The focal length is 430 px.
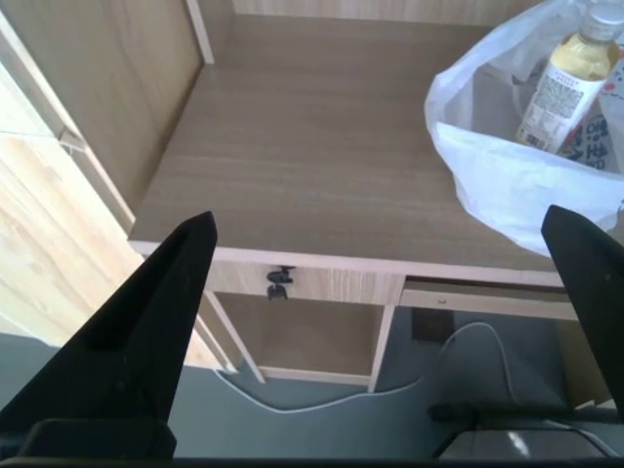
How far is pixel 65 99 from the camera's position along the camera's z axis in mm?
421

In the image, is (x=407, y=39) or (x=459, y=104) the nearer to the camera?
(x=459, y=104)

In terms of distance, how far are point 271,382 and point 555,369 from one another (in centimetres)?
73.7

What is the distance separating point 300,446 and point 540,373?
2.079ft

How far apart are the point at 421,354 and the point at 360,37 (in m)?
0.787

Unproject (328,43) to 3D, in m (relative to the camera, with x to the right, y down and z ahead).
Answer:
(0.027, -0.307, 0.702)

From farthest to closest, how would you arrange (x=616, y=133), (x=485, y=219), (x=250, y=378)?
(x=250, y=378) → (x=616, y=133) → (x=485, y=219)

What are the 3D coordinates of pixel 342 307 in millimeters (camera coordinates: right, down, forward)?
(77, 186, 1071)

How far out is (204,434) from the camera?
1037mm

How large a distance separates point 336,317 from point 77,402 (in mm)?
1007

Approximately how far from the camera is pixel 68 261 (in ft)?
2.173

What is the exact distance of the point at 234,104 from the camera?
61.9 centimetres

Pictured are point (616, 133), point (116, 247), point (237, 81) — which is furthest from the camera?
point (237, 81)

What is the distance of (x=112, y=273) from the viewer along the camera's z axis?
26.44 inches

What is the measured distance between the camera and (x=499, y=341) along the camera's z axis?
1123 millimetres

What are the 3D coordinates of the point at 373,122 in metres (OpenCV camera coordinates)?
(0.085, -0.151, 0.591)

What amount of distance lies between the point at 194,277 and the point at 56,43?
1.285 ft

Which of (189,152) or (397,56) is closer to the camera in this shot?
(189,152)

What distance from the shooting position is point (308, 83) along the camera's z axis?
643 millimetres

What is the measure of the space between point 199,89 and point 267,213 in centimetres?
25.8

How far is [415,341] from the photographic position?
1.136 meters

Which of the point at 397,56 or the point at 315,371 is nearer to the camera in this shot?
the point at 397,56

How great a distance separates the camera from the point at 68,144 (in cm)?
44.0
